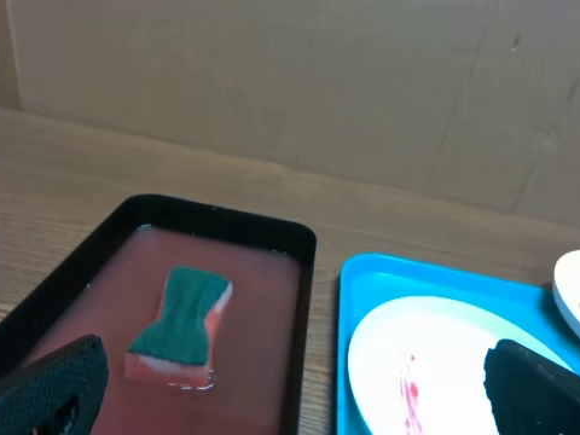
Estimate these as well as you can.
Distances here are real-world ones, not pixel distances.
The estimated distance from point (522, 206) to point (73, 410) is 67.3 centimeters.
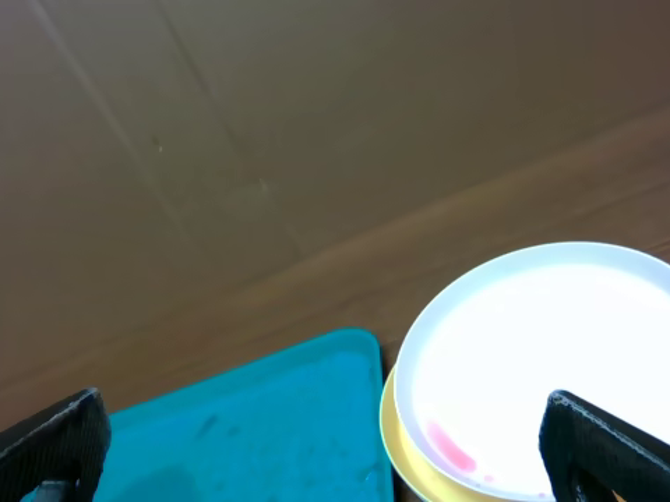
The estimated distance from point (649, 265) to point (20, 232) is 77.8 centimeters.
